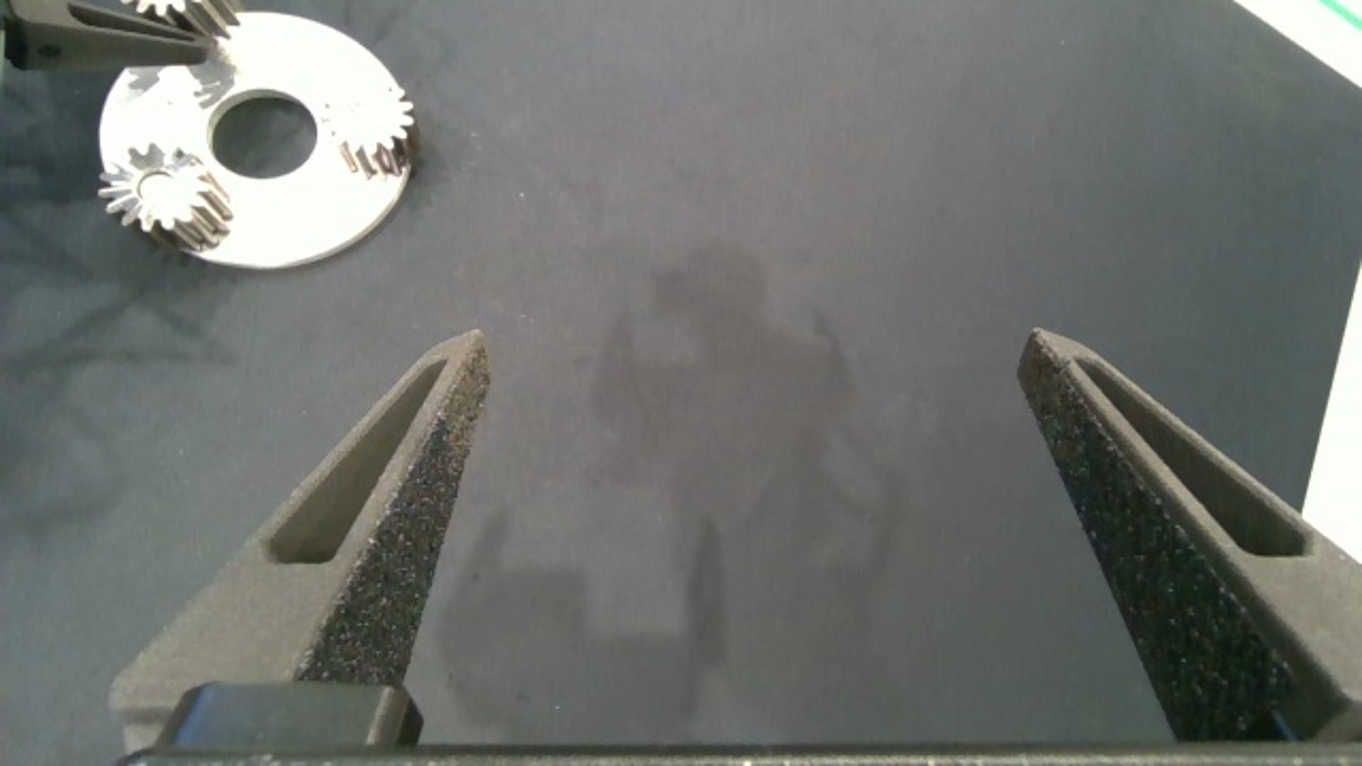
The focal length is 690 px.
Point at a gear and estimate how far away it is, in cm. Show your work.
Position in the image: (162, 190)
Opposite edges: (115, 169), (228, 223)
Apparent size = sqrt((228 - 115)^2 + (223 - 169)^2) = 125 px
True size: about 5.4 cm
Distance from the camera = focal length * true size / apparent size = 690 * 5.4 / 125 = 29.8 cm
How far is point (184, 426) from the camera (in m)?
0.307
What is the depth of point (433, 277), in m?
0.345
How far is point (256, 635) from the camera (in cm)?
6.8
